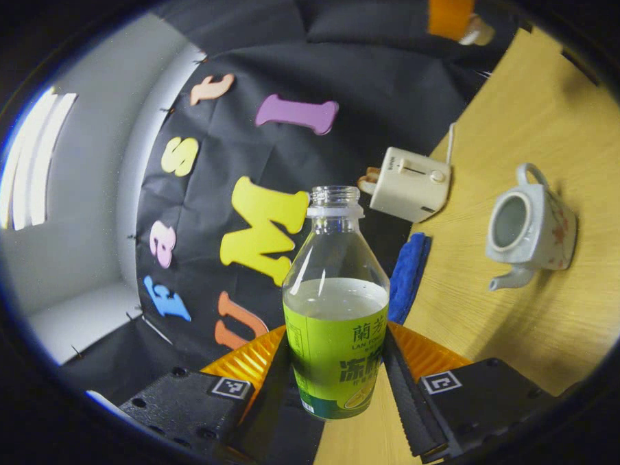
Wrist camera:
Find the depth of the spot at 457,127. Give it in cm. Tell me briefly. Somewhere near 38.8 centimetres.
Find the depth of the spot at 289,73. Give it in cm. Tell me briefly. Somewhere near 61.3 centimetres.
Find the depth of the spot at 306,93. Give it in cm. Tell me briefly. Somewhere near 63.4 centimetres.
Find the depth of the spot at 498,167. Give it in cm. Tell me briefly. Somewhere near 20.4 centimetres.
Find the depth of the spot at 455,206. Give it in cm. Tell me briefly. Somewhere near 34.1 centimetres.
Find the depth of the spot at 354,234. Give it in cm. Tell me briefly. Somewhere near 10.6 centimetres.
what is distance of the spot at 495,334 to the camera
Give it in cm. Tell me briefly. 12.5 centimetres.
